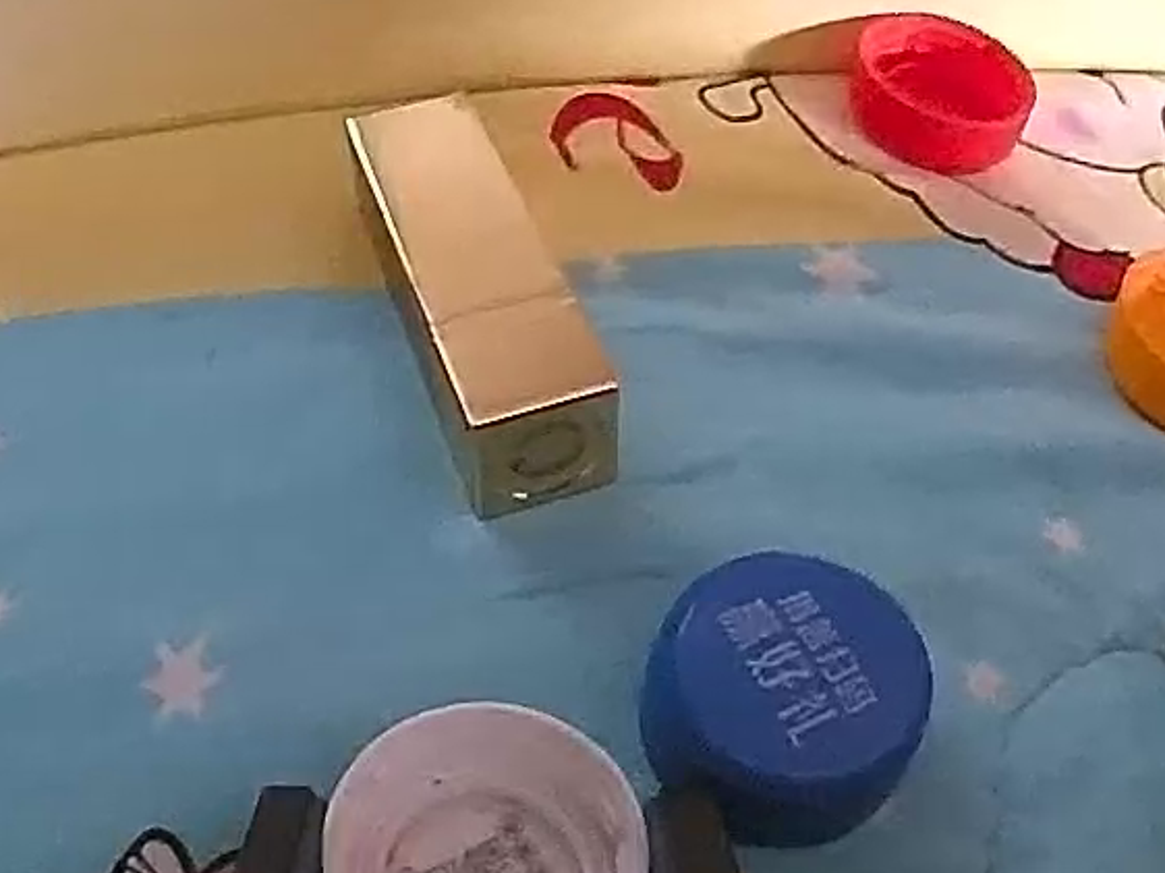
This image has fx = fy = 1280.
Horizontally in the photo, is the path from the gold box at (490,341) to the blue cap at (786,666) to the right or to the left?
Right.

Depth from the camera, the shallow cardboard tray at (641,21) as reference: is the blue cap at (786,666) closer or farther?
Closer.

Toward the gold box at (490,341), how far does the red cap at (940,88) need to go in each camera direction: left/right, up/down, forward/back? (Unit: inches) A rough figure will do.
Left by 3 in; down by 2 in; back by 2 in.

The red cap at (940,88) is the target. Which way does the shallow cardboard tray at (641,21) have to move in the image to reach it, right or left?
Right.

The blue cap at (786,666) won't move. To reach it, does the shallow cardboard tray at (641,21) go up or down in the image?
Down.

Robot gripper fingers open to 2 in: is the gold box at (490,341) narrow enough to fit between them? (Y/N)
Y.

